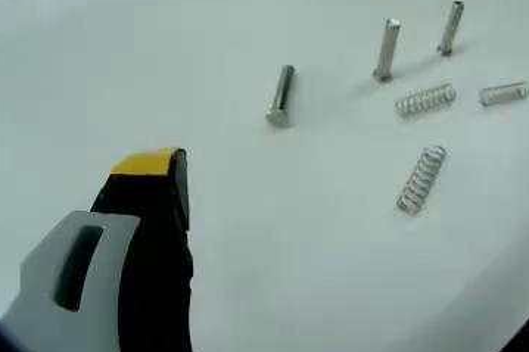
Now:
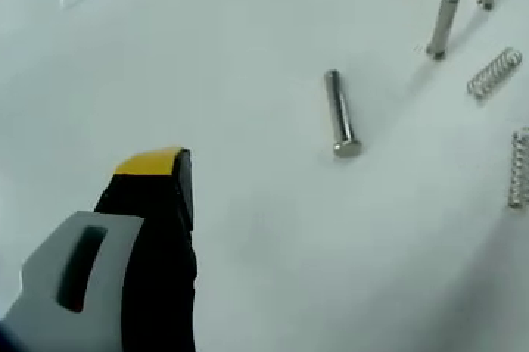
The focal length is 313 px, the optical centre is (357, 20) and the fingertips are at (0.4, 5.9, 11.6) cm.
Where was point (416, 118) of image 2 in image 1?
[343, 117]
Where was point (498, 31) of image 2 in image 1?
[448, 72]
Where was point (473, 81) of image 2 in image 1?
[402, 101]
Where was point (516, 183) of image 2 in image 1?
[410, 188]
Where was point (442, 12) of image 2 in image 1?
[385, 39]
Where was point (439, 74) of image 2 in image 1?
[379, 92]
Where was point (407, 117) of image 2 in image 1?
[336, 114]
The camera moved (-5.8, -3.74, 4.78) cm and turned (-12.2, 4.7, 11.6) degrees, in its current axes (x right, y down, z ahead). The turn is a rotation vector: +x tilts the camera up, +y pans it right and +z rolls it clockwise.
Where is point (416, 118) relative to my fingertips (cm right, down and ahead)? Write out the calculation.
In image 1: (343, 117)
Lens distortion: small
With the camera's turn undone = (343, 117) rotated by (12.2, -4.7, -11.6) degrees = (331, 51)
Disparity in x = 331 - 416 = -85 px
Pixels from centre = 331 - 357 = -26 px
Depth = (focal length · move right - pixels from centre · move ahead) / disparity = (313 · (-5.8) - (-26) · 4.78) / (-85) = (-1815.4 - (-124.28)) / (-85) = -1691.12 / (-85) = 19.9 cm
Right of the camera ≈ 3.9 cm
Down from the camera ≈ 6.6 cm
From the fingertips = (right, down, depth) - fingertips = (3.9, 6.6, 19.9) - (0.4, 5.9, 11.6) = (3.5, 0.7, 8.3) cm
Would the fingertips close on that exact spot? no
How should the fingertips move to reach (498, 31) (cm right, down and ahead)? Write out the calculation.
In image 1: (448, 72)
Lens distortion: too large to triangulate
Estimated depth ≈ 25.1 cm
Right of the camera ≈ 12.2 cm
Down from the camera ≈ 1.0 cm
From the fingertips = (right, down, depth) - fingertips = (12.2, 1.0, 25.1) - (0.4, 5.9, 11.6) = (11.8, -4.9, 13.5) cm
Would the fingertips close on that exact spot? no
